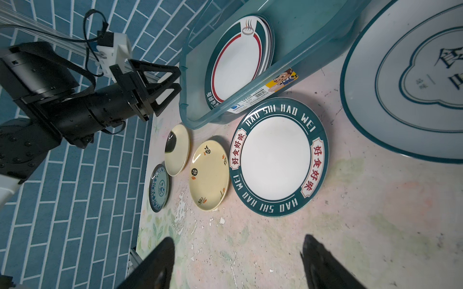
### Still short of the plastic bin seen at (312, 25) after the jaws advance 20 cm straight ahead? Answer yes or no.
Yes.

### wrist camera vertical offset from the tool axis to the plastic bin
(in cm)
13.9 cm up in the wrist view.

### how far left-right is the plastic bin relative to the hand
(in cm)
12.9 cm to the right, roughly.

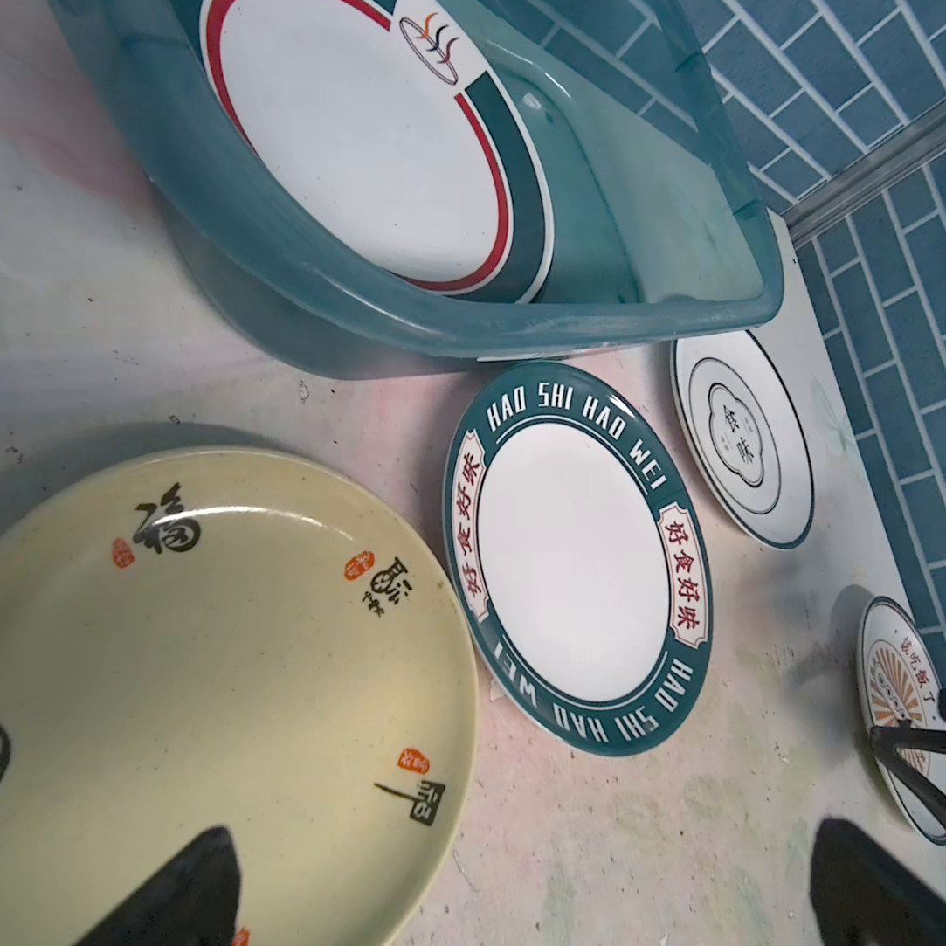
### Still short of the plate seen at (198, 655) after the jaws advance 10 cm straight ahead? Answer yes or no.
No.

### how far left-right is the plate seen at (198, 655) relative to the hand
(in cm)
9.9 cm to the left, roughly.

